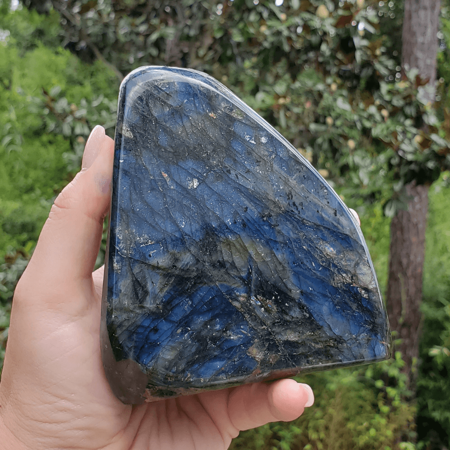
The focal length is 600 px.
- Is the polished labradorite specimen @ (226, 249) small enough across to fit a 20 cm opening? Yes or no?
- yes
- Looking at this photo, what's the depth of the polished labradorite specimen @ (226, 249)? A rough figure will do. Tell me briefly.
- The polished labradorite specimen @ (226, 249) appears at a camera distance of 0.21 m.
